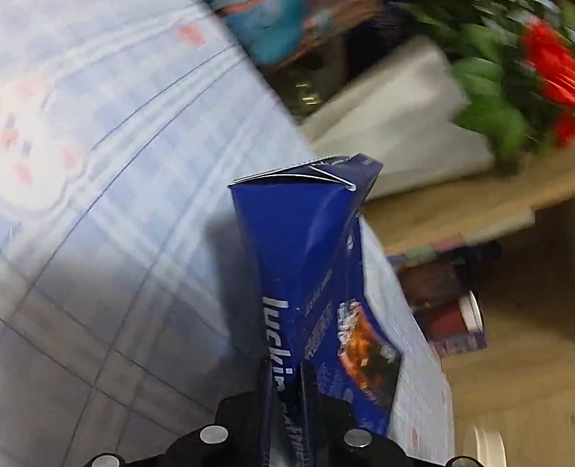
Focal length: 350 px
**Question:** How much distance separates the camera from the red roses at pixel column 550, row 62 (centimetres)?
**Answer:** It's about 19.5 centimetres away.

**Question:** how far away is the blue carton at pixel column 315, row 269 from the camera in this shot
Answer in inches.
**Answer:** Roughly 4.6 inches from the viewpoint.

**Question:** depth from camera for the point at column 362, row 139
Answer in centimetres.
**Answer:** Looks like 36.6 centimetres.

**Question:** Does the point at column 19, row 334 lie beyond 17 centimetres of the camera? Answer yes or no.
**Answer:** No.

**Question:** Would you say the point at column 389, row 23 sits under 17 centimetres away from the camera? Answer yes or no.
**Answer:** No.

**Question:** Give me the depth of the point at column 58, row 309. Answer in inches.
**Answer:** Looks like 3.7 inches.

